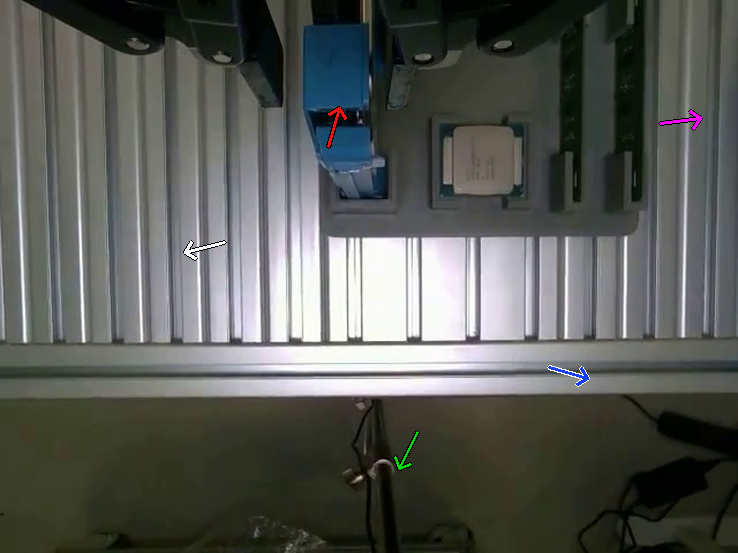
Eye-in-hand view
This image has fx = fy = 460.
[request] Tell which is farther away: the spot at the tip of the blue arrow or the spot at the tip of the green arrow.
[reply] Probably the spot at the tip of the green arrow.
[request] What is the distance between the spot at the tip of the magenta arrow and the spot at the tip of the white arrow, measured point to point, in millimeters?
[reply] 352 millimeters or so.
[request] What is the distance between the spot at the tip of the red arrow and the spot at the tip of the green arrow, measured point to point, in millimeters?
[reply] Straight line: 1163 millimeters.
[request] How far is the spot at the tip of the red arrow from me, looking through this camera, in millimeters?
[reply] The camera is 139 millimeters from the spot at the tip of the red arrow.
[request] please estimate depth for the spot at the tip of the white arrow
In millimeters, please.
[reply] 301 millimeters from the camera.
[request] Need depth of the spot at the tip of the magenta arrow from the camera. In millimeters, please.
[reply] It's 295 millimeters away.
